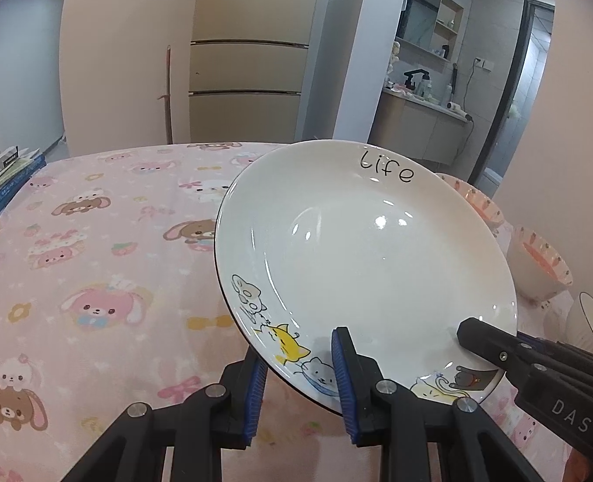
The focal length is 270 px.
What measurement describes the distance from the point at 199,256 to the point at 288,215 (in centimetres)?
10.7

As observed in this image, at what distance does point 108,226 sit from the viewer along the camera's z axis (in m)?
0.250

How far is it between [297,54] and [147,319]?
49.50 inches

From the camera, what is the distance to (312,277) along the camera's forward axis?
0.515 ft

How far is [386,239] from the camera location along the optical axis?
0.188 m

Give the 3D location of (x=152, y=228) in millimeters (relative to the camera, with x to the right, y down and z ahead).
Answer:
(-152, -16, 255)

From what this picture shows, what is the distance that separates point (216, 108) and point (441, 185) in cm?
116.0

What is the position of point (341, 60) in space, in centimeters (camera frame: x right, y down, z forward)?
(24.0, -100.9, 123.4)

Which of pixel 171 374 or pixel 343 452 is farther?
pixel 171 374

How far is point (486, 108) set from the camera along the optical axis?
1501mm

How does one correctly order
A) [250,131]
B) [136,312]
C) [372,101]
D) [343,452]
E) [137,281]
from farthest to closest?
[372,101], [250,131], [137,281], [136,312], [343,452]

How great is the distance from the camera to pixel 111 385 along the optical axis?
0.128 m

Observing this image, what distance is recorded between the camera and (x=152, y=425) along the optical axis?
0.057 metres

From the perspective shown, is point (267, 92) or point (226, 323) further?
point (267, 92)

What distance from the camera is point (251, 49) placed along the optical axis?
95.0cm

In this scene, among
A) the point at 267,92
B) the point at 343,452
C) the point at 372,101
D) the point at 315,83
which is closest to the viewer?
the point at 343,452

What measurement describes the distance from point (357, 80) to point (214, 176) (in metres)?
1.255

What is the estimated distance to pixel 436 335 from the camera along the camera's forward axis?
145mm

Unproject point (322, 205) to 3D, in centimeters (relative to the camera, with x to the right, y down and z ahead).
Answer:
(1.8, -2.5, 19.0)

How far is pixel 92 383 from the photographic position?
0.406ft

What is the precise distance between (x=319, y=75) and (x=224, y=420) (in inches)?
71.55

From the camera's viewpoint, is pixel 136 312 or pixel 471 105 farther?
pixel 471 105

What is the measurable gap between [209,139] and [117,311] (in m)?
1.175
